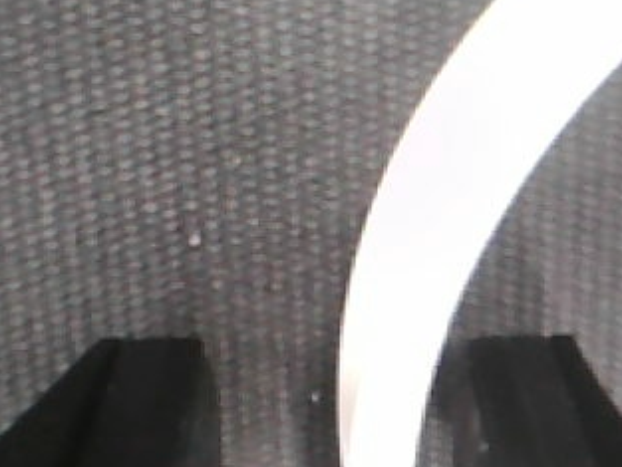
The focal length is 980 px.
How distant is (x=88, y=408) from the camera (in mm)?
96

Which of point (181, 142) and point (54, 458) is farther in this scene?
point (181, 142)

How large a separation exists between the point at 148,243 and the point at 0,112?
0.02 metres

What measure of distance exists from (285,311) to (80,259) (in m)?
0.03

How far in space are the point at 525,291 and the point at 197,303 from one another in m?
0.04

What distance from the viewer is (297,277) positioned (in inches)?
4.58

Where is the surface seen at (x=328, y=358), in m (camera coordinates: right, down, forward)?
(0.002, 0.015, 0.121)

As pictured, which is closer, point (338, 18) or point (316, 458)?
point (338, 18)

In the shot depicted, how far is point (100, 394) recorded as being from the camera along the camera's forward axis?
0.323ft

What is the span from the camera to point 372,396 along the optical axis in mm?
98

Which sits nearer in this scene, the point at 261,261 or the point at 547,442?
the point at 547,442

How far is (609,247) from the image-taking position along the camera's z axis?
0.384ft

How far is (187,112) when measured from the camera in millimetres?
108

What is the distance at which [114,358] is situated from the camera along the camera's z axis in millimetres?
105

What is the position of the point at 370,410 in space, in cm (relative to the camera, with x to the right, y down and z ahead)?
(0.6, 1.7, 9.8)

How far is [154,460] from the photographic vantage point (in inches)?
3.54

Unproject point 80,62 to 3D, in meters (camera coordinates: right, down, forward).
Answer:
(-0.025, -0.018, 0.105)

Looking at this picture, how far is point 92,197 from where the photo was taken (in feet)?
0.37

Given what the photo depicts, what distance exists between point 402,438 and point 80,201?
0.145ft

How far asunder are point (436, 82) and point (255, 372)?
0.04 metres

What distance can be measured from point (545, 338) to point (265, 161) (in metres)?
0.04
